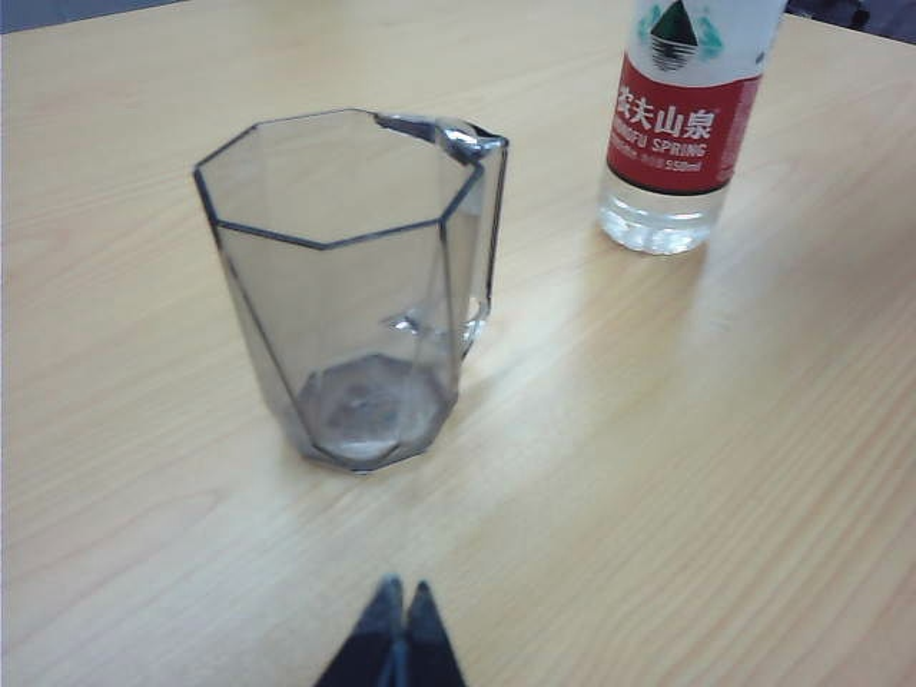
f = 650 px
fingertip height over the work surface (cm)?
9.9 cm
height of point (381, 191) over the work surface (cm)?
7.9 cm
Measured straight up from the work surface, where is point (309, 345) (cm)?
6.5 cm
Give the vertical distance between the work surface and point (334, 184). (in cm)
8.2 cm
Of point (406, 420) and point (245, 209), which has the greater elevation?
point (245, 209)
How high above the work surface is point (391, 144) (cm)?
9.5 cm
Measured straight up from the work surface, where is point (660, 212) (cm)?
2.3 cm
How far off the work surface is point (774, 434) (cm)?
0.0 cm
